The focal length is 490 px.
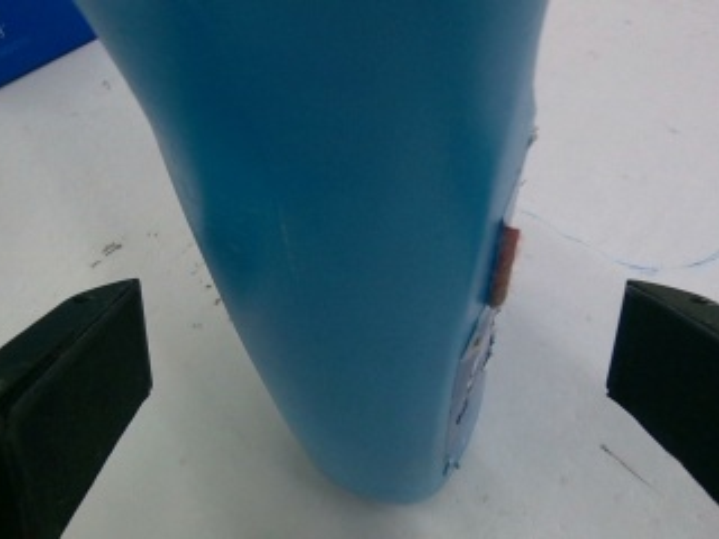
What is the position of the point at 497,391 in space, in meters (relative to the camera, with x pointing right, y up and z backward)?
(0.045, -0.040, -0.164)

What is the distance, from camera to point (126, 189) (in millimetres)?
240

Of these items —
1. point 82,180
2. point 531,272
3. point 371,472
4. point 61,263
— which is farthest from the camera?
point 82,180

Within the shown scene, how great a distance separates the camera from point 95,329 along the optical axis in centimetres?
7.2

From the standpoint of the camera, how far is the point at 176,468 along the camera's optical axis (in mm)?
159

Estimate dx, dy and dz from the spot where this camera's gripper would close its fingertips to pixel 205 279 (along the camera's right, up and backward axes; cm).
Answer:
(-6.7, 0.2, -9.0)

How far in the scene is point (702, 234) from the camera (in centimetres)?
19.1

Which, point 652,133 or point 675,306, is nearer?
point 675,306

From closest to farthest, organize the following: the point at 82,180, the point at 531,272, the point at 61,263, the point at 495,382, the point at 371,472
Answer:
1. the point at 371,472
2. the point at 495,382
3. the point at 531,272
4. the point at 61,263
5. the point at 82,180

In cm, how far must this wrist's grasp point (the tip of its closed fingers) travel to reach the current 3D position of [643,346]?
5.4

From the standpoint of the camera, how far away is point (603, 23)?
0.277 meters

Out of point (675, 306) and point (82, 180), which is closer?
point (675, 306)

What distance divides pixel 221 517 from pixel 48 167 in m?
0.213

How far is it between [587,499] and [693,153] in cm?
15.6

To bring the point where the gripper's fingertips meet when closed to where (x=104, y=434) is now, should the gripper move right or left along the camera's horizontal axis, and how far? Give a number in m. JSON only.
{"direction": "left", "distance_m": 0.043}

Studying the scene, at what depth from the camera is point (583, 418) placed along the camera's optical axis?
15.6cm

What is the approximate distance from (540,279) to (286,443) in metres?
0.109

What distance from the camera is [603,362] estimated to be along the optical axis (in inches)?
6.53

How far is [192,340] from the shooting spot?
0.611ft

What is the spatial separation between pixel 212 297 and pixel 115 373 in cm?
12.0

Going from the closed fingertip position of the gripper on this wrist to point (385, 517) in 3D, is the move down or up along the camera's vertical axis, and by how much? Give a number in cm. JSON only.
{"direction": "down", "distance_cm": 6.7}

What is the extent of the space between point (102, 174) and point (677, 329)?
25.8cm

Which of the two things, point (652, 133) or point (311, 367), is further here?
point (652, 133)

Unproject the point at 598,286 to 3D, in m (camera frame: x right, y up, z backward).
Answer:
(0.087, -0.006, -0.183)

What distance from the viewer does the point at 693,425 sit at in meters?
0.079

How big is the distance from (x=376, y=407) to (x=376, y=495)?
54mm

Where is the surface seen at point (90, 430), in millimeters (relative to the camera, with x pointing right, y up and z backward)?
(-40, -24, -71)
